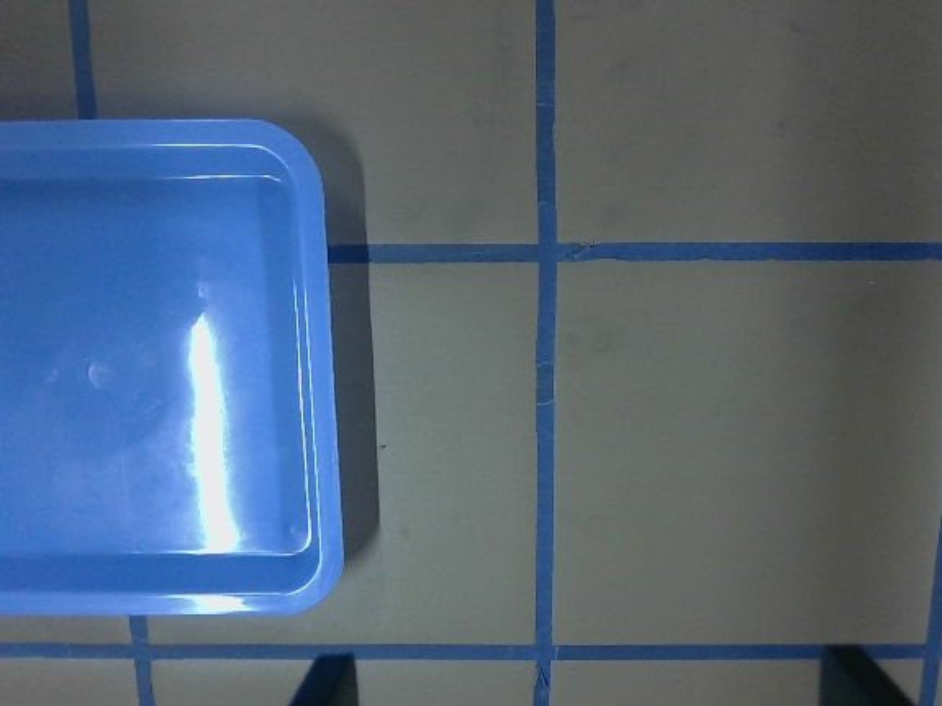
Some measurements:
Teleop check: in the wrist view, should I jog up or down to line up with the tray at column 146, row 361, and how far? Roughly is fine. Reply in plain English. Approximately 2 inches up.
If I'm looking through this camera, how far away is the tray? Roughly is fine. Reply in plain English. Looks like 17 inches.
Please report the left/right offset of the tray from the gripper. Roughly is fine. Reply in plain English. Something like 9 inches left.
